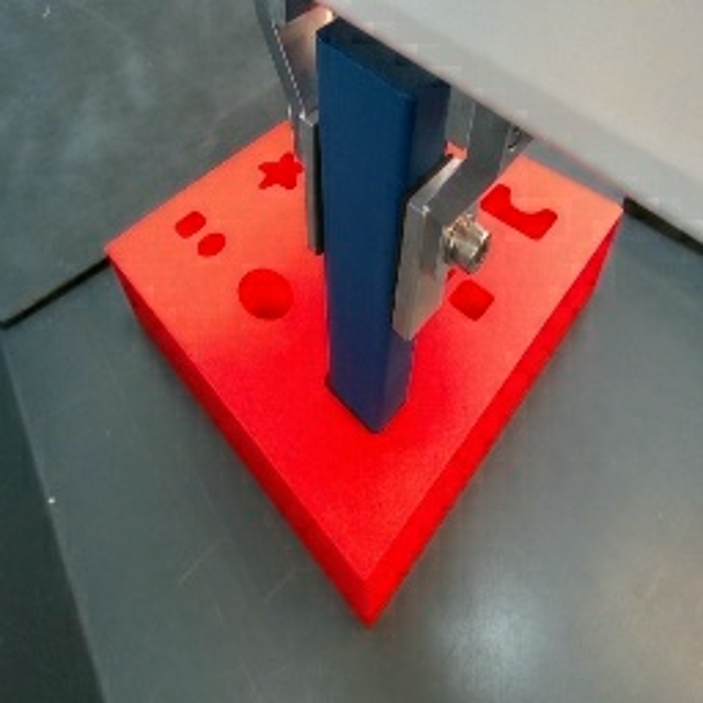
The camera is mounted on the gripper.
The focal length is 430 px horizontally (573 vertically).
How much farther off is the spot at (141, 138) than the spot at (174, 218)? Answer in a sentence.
In this image, the spot at (141, 138) is behind the spot at (174, 218) by roughly 6.8cm.
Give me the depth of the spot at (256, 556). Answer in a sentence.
Along the camera's viewing axis, the spot at (256, 556) is 21.7cm out.
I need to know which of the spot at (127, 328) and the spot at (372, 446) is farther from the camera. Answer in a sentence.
Between the spot at (372, 446) and the spot at (127, 328), the one that lies farther from the camera is the spot at (127, 328).
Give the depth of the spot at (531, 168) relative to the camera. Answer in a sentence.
Along the camera's viewing axis, the spot at (531, 168) is 27.7cm out.
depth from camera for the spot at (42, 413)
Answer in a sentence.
Relative to the camera, the spot at (42, 413) sits at a depth of 27.4cm.
